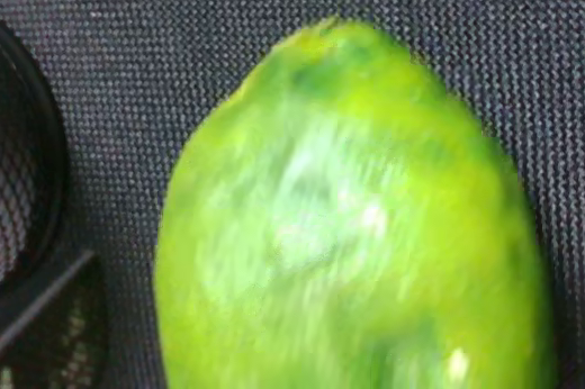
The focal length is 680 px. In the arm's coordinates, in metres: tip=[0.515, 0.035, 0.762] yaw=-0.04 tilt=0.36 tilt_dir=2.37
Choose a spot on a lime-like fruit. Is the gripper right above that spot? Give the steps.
Lime-like fruit: at (349, 222)
Going straight down, the gripper lands at: (353, 290)
Gap right in the picture ≈ 0.005 m
Gap up in the picture ≈ 0.021 m
Picture right, in the arm's axes = (cos(yaw), sin(yaw)) = (cos(-0.04), sin(-0.04)) = (0.999, -0.040)
Picture up, in the arm's axes = (-sin(yaw), cos(yaw)) = (0.040, 0.999)
Move = gap right × picture right + gap up × picture up = 0.005 × (0.999, -0.040) + 0.021 × (0.040, 0.999) = (0.006, 0.021) m
New position = tip + move = (0.515, 0.035) + (0.006, 0.021) = (0.521, 0.056) m
Distance to move = √(0.006² + 0.021²) = 0.022 m
Lined up (within 0.02 m)? 0.022 ≥ 0.02, so no
